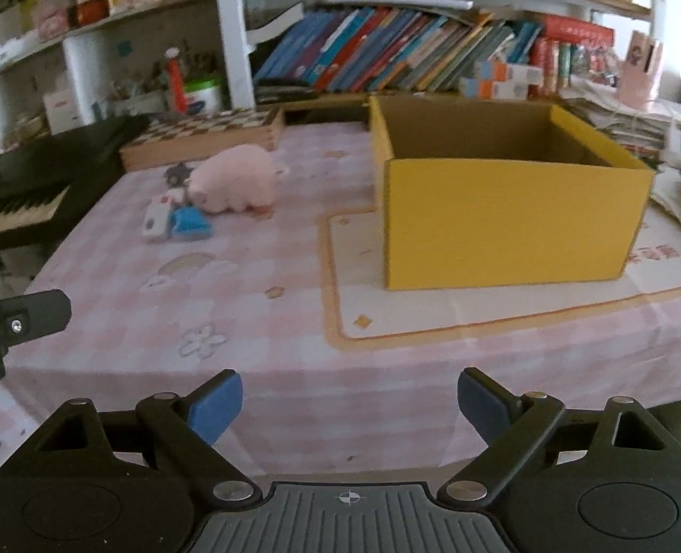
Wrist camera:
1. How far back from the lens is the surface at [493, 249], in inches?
about 12.1 in
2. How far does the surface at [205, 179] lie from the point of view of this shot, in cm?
about 43.5 cm
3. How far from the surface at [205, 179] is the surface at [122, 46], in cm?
about 80.2 cm
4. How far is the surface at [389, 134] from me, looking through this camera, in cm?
about 45.7 cm
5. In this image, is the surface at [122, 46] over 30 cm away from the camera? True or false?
true
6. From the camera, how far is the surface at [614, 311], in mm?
about 295 mm
